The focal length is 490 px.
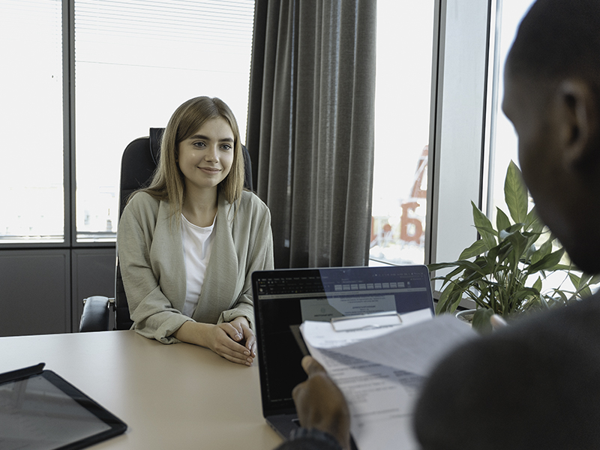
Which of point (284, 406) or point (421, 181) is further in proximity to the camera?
point (421, 181)

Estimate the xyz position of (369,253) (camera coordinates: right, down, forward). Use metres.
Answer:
(0.31, 0.13, 2.20)

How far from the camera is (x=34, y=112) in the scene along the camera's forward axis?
2793mm

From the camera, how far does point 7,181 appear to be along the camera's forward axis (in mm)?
2773

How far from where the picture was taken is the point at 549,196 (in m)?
0.35

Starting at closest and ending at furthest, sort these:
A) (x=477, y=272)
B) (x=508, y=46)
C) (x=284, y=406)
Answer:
(x=508, y=46) → (x=284, y=406) → (x=477, y=272)

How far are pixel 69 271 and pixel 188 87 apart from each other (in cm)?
132

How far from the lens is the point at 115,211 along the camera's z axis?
299cm

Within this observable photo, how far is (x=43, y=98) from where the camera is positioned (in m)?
2.80

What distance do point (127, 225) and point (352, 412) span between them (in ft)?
3.93

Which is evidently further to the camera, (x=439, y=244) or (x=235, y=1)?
(x=235, y=1)

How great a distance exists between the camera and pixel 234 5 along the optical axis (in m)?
3.08

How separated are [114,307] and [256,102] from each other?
1.68 meters

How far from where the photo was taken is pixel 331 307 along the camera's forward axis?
801 mm

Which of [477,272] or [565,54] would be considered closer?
[565,54]

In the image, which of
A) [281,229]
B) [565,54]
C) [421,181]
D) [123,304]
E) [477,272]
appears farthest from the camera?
[281,229]

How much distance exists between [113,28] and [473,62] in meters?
2.13

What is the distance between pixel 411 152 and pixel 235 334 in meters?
1.30

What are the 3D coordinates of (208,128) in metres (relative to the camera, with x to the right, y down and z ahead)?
(-0.31, -0.32, 1.64)

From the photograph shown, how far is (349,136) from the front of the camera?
212 centimetres

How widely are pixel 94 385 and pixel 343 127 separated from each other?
1504 millimetres

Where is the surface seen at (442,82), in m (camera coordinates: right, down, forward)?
(0.55, -0.55, 1.88)

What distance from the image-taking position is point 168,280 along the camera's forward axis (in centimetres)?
148
